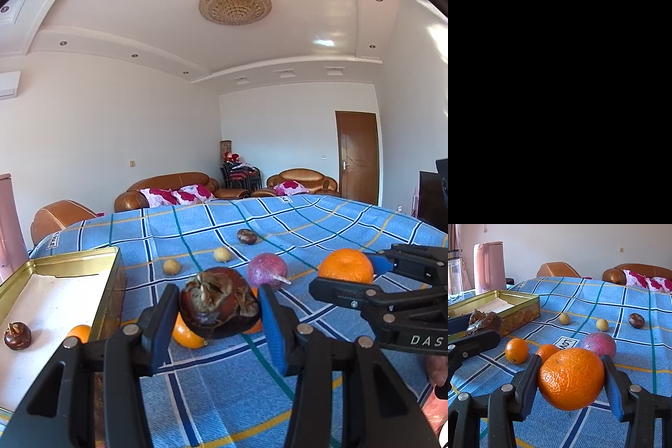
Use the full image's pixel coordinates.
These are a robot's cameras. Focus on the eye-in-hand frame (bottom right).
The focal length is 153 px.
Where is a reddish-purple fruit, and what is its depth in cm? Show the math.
Pixel: (599, 343)
Edges: (586, 336), (616, 352)
Apparent size = √((616 − 586)² + (352 − 336)²) = 34 px
Actual size ≈ 4.8 cm
Depth = focal length × actual size ÷ apparent size = 153 × 4.8 ÷ 34 = 21.6 cm
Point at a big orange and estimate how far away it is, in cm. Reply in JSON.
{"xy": [572, 379], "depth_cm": 8.4}
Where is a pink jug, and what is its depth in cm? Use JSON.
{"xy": [489, 267], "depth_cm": 48.1}
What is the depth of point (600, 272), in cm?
278.0
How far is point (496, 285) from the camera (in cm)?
53.1
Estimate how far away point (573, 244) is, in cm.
247.2
